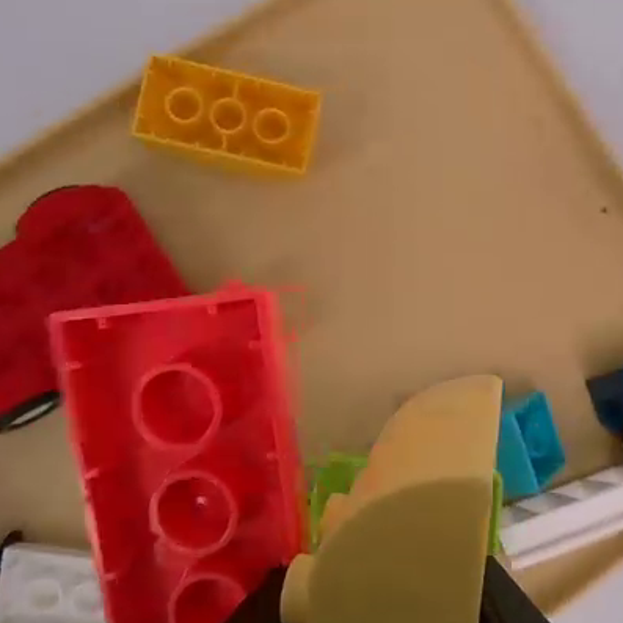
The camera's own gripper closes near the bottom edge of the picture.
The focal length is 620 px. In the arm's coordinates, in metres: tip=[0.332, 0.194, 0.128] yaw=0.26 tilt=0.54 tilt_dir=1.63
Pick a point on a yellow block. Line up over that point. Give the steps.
Yellow block: pixel (228, 113)
Spot straight below the gripper: (383, 595)
Gap right in the picture ≈ -0.043 m
Gap up in the picture ≈ 0.145 m
Picture right, in the arm's axes = (cos(yaw), sin(yaw)) = (cos(0.26), sin(0.26)) = (0.966, 0.257)
Picture up, in the arm's axes = (-sin(yaw), cos(yaw)) = (-0.257, 0.966)
Move = gap right × picture right + gap up × picture up = -0.043 × (0.966, 0.257) + 0.145 × (-0.257, 0.966) = (-0.079, 0.129) m
Goal = tip + move = (0.332, 0.194) + (-0.079, 0.129) = (0.253, 0.323) m
Length of the move = √((-0.079)² + 0.129²) = 0.151 m
Lined up to begin with (within 0.02 m)? 0.151 ≥ 0.02, so no
